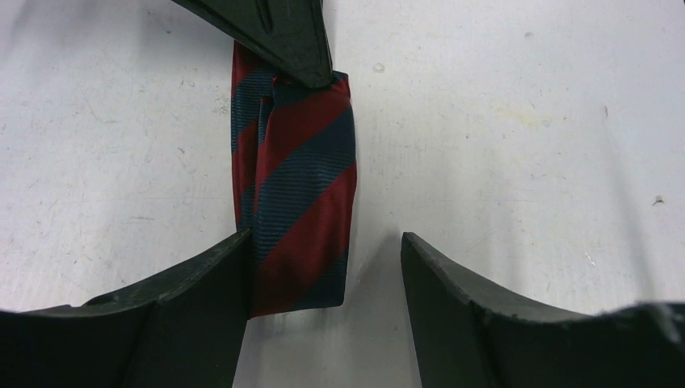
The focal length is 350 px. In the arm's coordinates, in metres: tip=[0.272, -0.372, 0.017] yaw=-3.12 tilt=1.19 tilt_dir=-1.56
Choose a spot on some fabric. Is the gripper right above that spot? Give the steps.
Fabric: pixel (293, 151)
Where the gripper would land: (328, 238)
Offset right in the image ≈ -0.013 m
Offset up in the image ≈ 0.028 m
Image right, in the arm's axes = (cos(yaw), sin(yaw)) = (cos(-3.12), sin(-3.12)) = (-1.000, -0.022)
Image up, in the arm's axes = (-sin(yaw), cos(yaw)) = (0.022, -1.000)
Move = offset right × image right + offset up × image up = -0.013 × (-1.000, -0.022) + 0.028 × (0.022, -1.000) = (0.014, -0.028) m
Goal = tip + move = (0.272, -0.372) + (0.014, -0.028) = (0.286, -0.400) m
Length of the move = √(0.014² + (-0.028)²) = 0.031 m
Lined up (within 0.02 m)? 0.031 ≥ 0.02, so no
